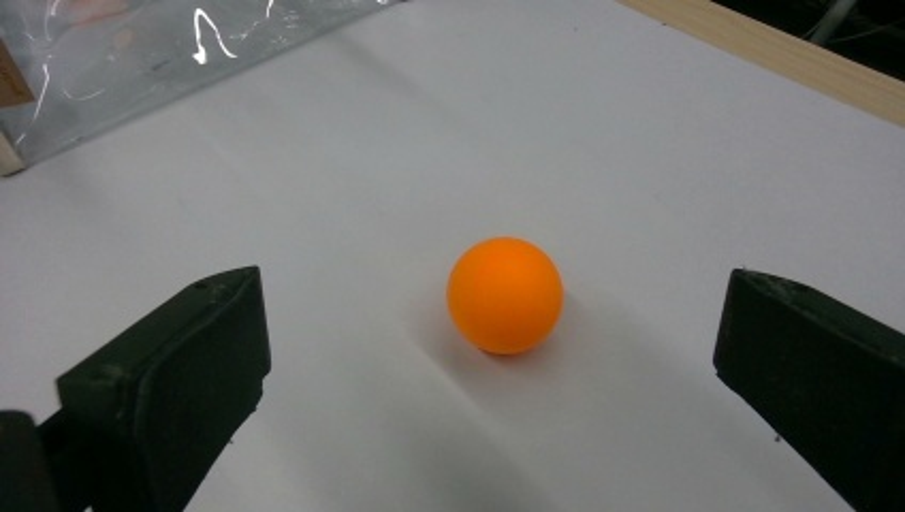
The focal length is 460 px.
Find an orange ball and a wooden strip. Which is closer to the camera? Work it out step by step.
Orange ball: pixel (504, 289), depth ≈ 14.3 cm
Wooden strip: pixel (846, 80), depth ≈ 29.7 cm
Depths: 14.3 < 29.7
Closer: orange ball
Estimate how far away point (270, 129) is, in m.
0.235
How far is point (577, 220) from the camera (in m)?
0.205
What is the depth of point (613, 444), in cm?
15.2
